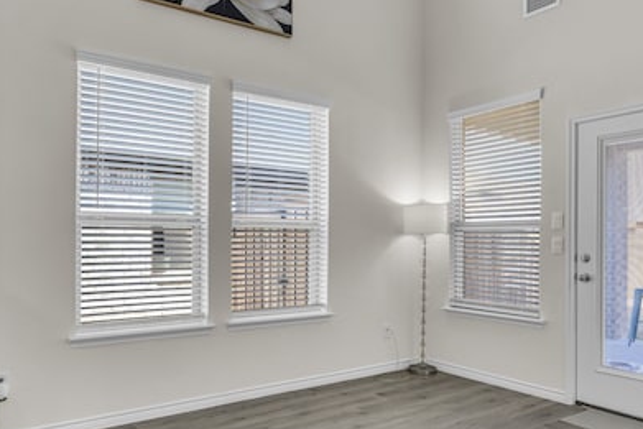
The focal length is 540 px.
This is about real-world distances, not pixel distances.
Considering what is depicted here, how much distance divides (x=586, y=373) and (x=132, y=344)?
125 inches

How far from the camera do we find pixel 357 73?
15.6 feet

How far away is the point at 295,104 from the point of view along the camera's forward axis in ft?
14.2

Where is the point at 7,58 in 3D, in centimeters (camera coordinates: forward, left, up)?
(313, 182, 90)

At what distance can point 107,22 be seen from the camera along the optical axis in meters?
3.47

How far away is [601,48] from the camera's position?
389cm

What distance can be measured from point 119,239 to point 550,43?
3440 millimetres

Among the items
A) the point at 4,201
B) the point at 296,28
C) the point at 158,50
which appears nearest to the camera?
the point at 4,201

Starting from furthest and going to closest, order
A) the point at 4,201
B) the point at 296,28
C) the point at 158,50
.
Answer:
1. the point at 296,28
2. the point at 158,50
3. the point at 4,201

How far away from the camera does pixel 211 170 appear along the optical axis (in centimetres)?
385

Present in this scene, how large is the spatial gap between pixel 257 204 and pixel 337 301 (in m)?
1.10

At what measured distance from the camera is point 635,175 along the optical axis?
367cm

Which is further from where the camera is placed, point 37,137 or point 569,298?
point 569,298

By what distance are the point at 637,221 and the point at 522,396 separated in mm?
1549

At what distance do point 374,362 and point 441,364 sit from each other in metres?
0.64

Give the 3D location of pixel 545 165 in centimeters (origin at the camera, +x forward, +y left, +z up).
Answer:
(418, -170, 37)

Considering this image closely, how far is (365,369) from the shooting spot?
468cm

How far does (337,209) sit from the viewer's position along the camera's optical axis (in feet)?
14.9

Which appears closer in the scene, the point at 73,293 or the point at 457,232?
the point at 73,293

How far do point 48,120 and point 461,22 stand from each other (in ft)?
11.4

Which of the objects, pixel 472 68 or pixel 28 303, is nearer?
pixel 28 303

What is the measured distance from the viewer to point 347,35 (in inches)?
185

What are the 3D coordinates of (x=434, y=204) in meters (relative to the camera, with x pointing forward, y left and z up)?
(4.73, -0.98, 0.08)
